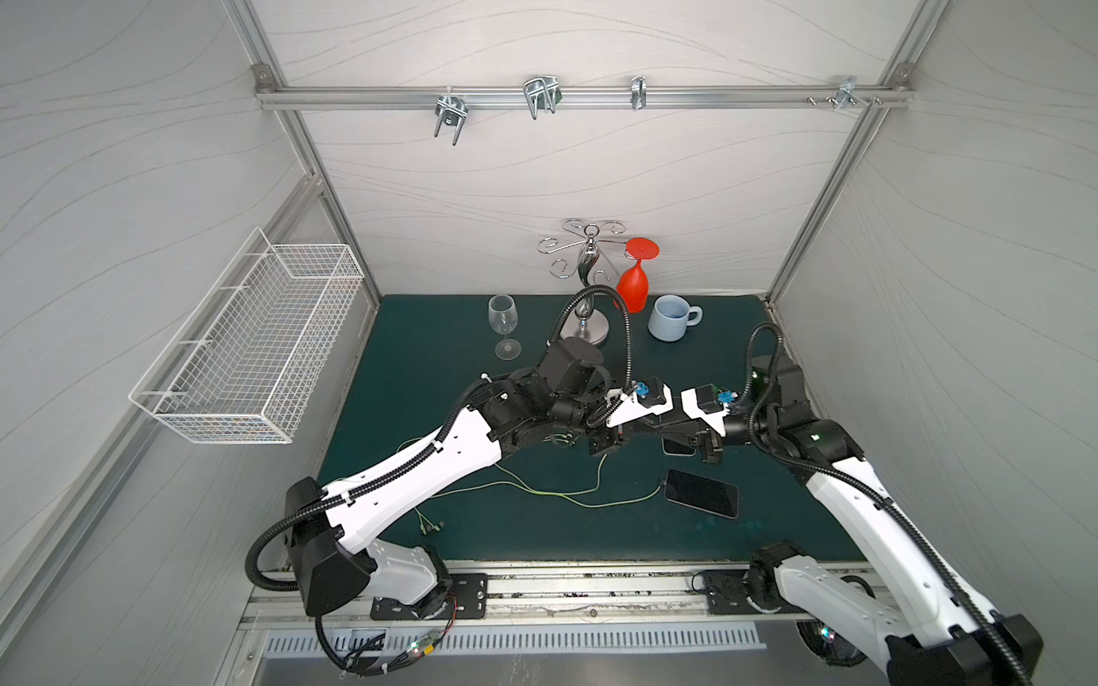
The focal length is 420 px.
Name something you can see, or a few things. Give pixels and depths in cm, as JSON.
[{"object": "black phone purple frame", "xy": [684, 486], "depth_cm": 87.5}, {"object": "metal hook small", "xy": [638, 97], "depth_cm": 79.5}, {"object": "metal hook", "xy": [452, 110], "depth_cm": 81.7}, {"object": "metal hook", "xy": [847, 90], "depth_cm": 78.0}, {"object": "white wire basket", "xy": [249, 363], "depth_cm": 69.7}, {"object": "left base cable bundle", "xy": [390, 665], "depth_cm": 66.8}]
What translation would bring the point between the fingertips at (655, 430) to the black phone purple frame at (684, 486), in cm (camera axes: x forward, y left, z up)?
23.0, -11.3, -16.9
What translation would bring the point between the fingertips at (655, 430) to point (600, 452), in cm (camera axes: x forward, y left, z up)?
-5.9, 9.0, -1.7
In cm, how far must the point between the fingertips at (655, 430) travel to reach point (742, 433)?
12.3
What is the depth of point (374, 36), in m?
0.770
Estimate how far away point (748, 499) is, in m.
0.866
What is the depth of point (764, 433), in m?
0.570
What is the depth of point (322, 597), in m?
0.409
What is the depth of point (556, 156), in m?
0.933
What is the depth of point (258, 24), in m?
0.743
